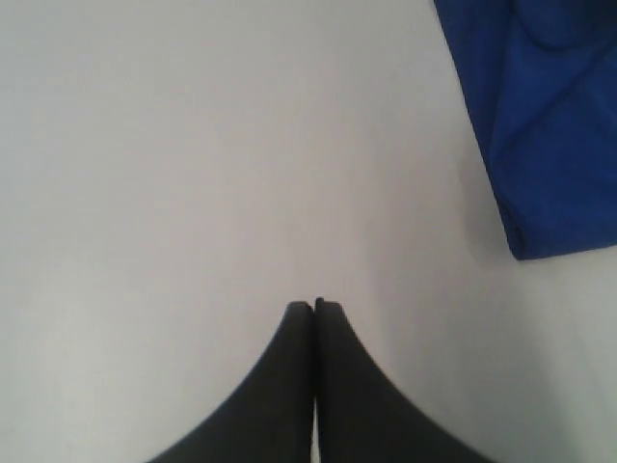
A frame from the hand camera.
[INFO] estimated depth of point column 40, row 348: 247 millimeters
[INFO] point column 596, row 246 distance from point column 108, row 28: 346 millimeters
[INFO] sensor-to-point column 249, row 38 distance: 332 millimeters
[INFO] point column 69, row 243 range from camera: 269 millimeters
